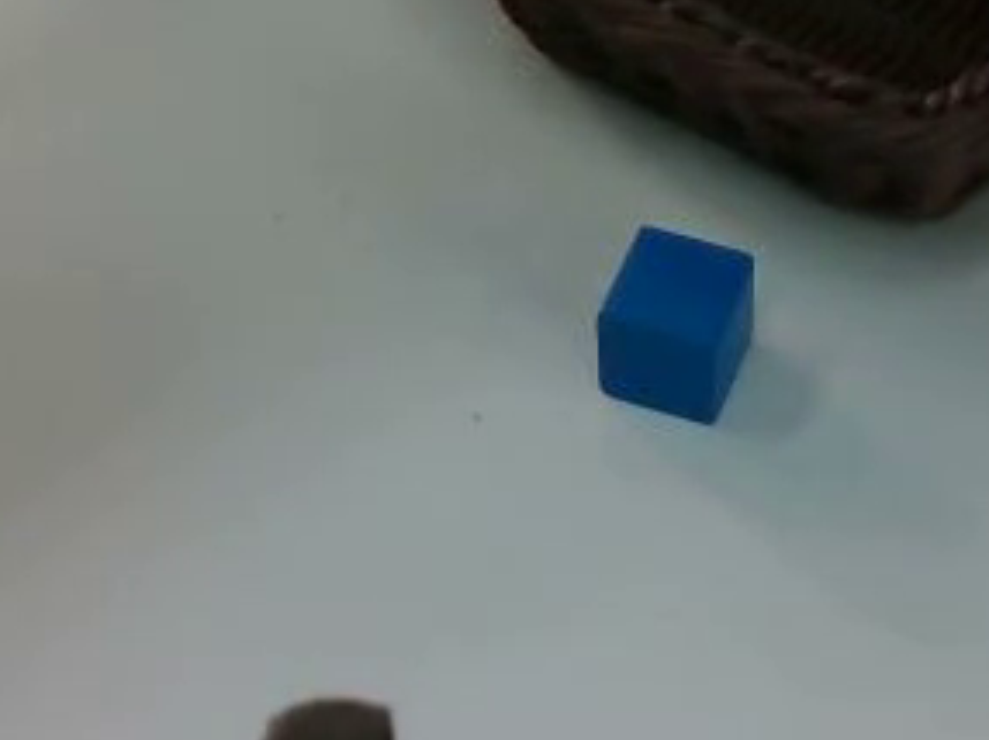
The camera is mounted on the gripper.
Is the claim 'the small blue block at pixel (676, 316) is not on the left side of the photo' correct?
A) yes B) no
A
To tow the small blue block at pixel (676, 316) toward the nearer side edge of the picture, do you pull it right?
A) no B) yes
B
